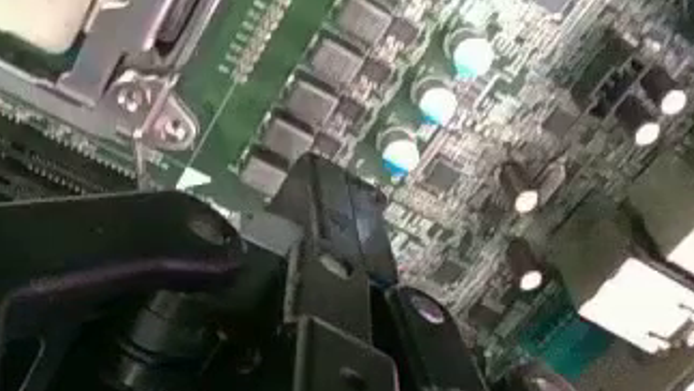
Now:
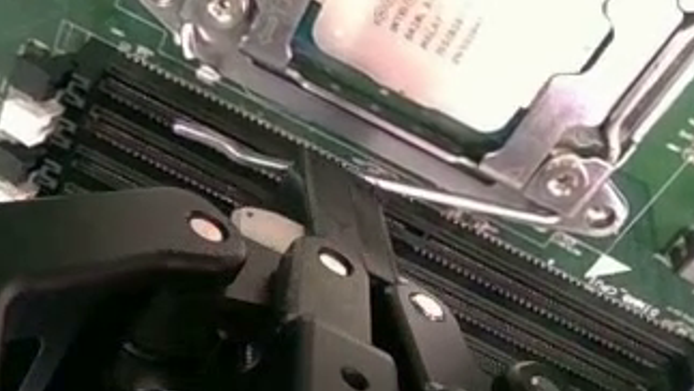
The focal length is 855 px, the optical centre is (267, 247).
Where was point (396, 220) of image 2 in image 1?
[3, 139]
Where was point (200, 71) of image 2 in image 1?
out of view
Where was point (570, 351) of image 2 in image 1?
hidden
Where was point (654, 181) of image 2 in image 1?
[213, 99]
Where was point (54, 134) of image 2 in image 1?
out of view
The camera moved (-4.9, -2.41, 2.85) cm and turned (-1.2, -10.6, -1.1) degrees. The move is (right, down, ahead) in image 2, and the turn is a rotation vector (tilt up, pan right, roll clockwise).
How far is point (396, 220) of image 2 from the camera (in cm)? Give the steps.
In image 1: (3, 139)
Lens distortion: small
With the camera's turn undone = (3, 139) rotated by (1.2, 10.6, 1.1) degrees = (170, 122)
Parallax in x = 170 - 396 = -226 px
Pixels from centre = 170 - 267 = -97 px
Depth = (focal length * move right - pixels from centre * move ahead) / parallax = (855 * (-4.9) - (-97) * 2.85) / (-226) = (-4189.5 - (-276.45)) / (-226) = -3913.05 / (-226) = 17.3 cm
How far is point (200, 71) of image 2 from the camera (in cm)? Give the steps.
In image 1: out of view, so can't triangulate
Depth: about 16.0 cm
